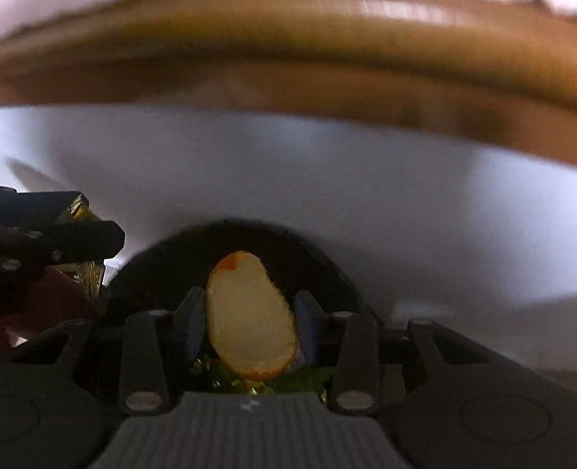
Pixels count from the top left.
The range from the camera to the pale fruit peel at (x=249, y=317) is 12cm.
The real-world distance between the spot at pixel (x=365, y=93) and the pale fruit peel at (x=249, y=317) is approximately 9cm.
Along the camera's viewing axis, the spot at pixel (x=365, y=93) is 13cm out.
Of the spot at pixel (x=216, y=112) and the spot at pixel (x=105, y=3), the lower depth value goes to the spot at pixel (x=105, y=3).
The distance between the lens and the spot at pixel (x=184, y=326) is 9cm.
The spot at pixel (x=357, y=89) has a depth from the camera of 13cm.
